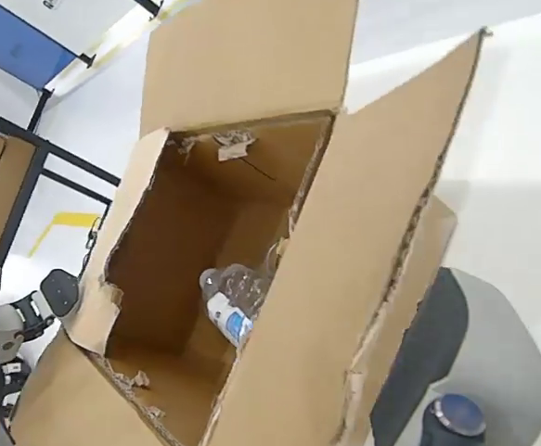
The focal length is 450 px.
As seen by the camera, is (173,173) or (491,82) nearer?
(491,82)

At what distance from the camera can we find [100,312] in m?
0.414

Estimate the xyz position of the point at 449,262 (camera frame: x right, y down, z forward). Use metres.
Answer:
(0.136, 0.035, 0.362)

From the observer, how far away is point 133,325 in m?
0.535

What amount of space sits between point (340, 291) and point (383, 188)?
0.164 ft

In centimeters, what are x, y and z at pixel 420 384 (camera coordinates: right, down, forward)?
(2.6, 2.9, 7.9)

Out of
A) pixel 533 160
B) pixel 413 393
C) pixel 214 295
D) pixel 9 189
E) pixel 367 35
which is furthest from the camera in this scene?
pixel 367 35

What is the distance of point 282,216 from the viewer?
1.753ft

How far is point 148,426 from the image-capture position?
302 millimetres

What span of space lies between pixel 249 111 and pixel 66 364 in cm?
30.3

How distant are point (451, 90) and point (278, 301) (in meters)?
0.138

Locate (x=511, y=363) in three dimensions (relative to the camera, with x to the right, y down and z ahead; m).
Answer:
(0.039, 0.024, 0.076)

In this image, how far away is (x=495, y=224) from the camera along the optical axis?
0.351 meters

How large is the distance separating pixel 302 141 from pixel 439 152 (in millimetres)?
185

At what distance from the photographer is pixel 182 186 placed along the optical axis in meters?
0.554

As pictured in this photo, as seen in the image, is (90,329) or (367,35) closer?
(90,329)

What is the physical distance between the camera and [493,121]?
1.257 feet

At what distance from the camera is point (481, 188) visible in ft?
1.209

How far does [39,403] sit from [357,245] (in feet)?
1.270

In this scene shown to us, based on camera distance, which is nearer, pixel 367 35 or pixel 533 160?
pixel 533 160

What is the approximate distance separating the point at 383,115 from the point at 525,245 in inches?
6.85

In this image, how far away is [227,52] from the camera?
1.241 ft

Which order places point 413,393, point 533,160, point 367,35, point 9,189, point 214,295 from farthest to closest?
1. point 367,35
2. point 9,189
3. point 214,295
4. point 533,160
5. point 413,393
